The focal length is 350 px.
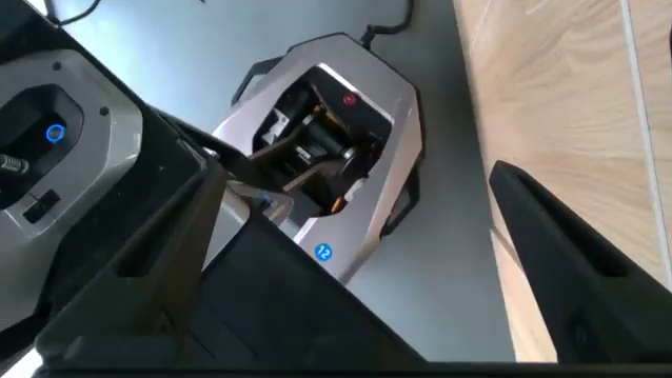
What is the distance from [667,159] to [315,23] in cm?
100.9

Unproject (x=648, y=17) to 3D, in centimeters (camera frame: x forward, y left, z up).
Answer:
(15.4, -13.9, 7.7)

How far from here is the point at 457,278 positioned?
1.034m

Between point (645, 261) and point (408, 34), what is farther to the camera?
point (408, 34)

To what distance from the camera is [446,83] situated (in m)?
0.976

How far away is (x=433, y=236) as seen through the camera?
103.7 centimetres

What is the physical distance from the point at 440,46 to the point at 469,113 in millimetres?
202

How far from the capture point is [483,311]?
3.375ft

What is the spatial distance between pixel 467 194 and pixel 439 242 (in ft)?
0.539

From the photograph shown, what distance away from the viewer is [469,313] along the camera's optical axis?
1038 millimetres

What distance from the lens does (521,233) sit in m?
0.107

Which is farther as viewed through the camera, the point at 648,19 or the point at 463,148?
the point at 463,148

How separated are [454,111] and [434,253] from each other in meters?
0.421

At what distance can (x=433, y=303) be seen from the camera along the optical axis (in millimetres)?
1050

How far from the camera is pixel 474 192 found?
999mm

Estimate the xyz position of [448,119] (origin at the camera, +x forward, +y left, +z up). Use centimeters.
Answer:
(99.0, -32.0, 19.9)

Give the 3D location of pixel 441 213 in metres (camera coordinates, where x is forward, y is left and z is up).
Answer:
(1.027, -0.313, -0.072)

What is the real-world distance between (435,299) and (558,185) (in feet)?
2.647

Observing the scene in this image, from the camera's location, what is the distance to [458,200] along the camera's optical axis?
1013 millimetres

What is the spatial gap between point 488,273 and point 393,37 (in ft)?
2.431
